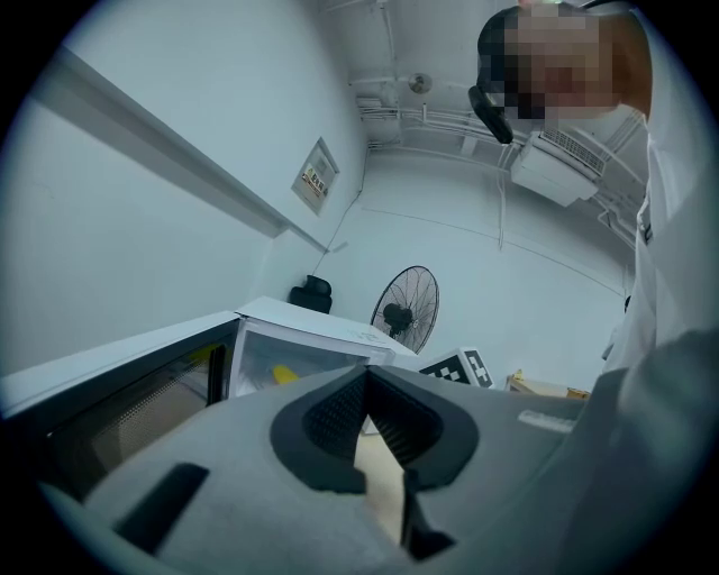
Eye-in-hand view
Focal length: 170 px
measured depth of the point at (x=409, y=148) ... 173.4cm.
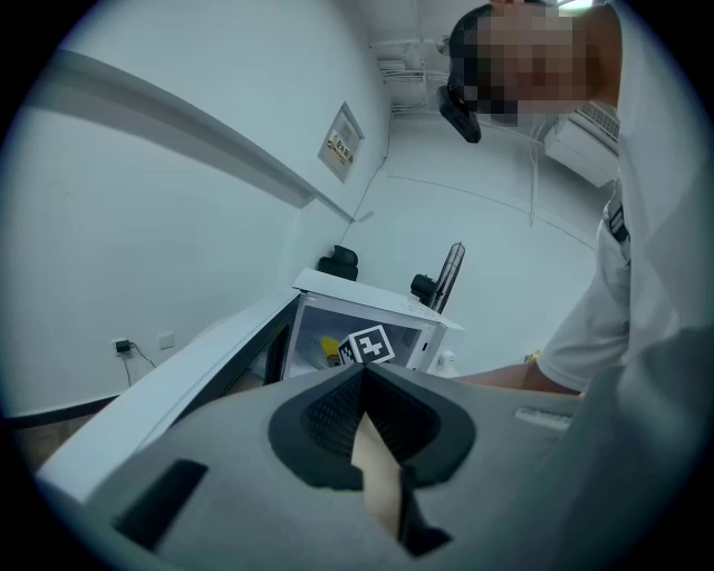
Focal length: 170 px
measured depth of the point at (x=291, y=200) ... 110.4cm.
